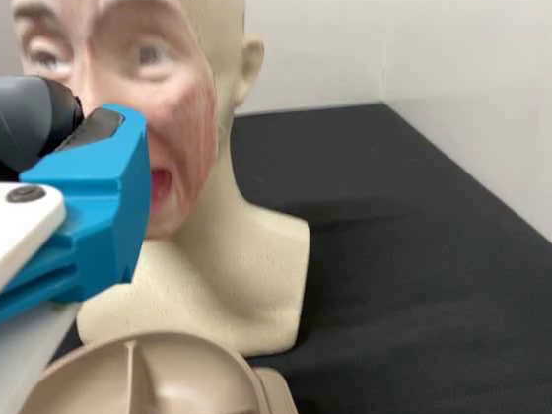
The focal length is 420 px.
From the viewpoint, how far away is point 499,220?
492 mm

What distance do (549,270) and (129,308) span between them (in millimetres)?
391

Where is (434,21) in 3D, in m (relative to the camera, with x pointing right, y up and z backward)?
(0.246, 0.290, -0.658)

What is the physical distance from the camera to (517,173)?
1.608ft

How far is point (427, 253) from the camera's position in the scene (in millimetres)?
452

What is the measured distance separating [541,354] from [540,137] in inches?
9.07

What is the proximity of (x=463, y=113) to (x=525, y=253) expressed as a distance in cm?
24.0

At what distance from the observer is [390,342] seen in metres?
0.356

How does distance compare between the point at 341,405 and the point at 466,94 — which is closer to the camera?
the point at 341,405

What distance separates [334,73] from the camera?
0.913 m

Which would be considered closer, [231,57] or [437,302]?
[231,57]

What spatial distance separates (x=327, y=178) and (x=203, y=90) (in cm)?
39.9

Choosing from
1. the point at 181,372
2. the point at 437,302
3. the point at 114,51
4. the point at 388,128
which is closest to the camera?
the point at 114,51

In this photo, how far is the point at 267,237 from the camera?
379 millimetres

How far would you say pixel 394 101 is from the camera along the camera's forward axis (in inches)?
33.69

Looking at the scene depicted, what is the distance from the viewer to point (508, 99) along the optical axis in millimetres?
493

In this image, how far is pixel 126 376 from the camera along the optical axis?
1.061ft

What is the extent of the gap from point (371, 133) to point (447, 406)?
0.546 m

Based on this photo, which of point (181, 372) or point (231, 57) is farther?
point (181, 372)

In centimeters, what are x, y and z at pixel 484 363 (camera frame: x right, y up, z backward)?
(16.1, -12.1, -33.1)

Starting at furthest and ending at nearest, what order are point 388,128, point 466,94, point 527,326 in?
point 388,128 > point 466,94 > point 527,326

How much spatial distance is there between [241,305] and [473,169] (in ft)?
1.320

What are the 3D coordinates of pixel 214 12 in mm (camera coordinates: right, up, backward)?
(-38, 119, -260)
